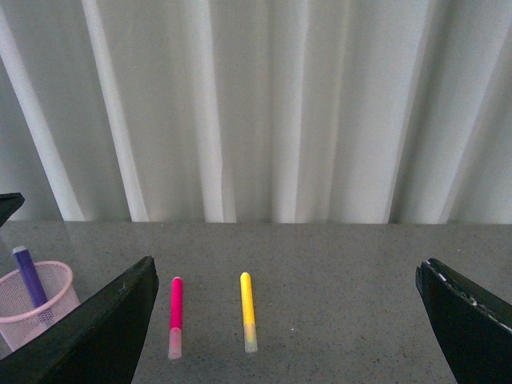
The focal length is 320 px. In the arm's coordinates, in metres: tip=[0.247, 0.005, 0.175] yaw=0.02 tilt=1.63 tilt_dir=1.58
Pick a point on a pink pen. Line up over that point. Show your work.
Pink pen: pixel (177, 290)
Spot straight below the gripper: below the picture
Error right in the picture: about -0.131 m
Error up in the picture: about 0.278 m
Picture right, in the arm's axes = (cos(yaw), sin(yaw)) = (cos(0.02), sin(0.02)) = (1.000, 0.020)
Picture up, in the arm's axes = (-sin(yaw), cos(yaw)) = (-0.020, 1.000)
Move = error right * picture right + error up * picture up = -0.131 * (1.000, 0.020) + 0.278 * (-0.020, 1.000) = (-0.137, 0.275) m
Goal = tip + move = (0.247, 0.005) + (-0.137, 0.275) = (0.110, 0.280) m
Distance to move = sqrt((-0.137)^2 + 0.275^2) = 0.307 m
Lined up already (within 0.02 m)? 0.307 >= 0.02, so no
